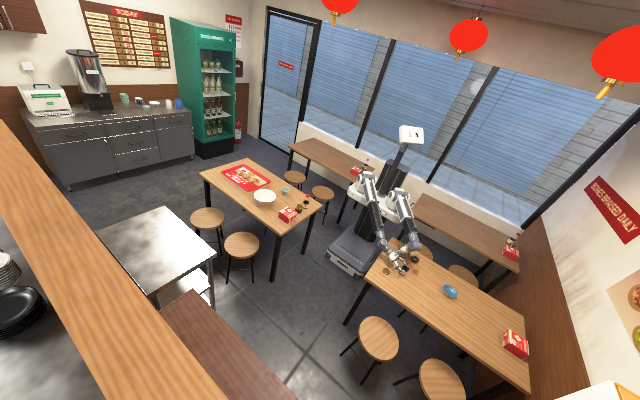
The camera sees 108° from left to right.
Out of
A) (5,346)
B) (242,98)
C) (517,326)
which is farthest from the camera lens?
(242,98)

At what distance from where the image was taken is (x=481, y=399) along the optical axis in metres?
1.572

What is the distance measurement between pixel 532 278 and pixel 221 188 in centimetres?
293.8

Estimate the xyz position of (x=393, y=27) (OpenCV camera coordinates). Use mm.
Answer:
(870, -2041, 2758)

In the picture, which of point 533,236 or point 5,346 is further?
point 533,236

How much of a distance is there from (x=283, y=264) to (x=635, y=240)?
2.601 m

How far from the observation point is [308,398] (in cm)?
167.5

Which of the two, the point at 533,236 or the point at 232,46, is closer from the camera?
the point at 533,236

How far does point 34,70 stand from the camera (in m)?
2.327

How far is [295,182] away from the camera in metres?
3.076

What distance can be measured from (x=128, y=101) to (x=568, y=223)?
4893mm

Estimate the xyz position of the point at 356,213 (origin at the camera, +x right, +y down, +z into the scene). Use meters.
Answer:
(0.560, 0.207, 3.576)

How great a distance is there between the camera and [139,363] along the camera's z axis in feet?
2.551

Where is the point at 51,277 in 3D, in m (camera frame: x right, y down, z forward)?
(-1.064, 0.307, 0.924)

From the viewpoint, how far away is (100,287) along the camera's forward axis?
3.067ft

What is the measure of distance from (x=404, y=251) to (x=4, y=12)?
381.3cm

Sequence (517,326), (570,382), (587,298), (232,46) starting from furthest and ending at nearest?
(232,46) → (517,326) → (587,298) → (570,382)

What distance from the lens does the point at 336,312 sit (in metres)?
2.238

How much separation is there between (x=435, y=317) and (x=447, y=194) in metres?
2.000

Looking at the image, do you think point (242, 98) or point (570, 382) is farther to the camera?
point (242, 98)

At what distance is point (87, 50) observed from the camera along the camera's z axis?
2.364 metres

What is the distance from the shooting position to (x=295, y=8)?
3.344m

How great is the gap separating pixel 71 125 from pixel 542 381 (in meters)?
4.390
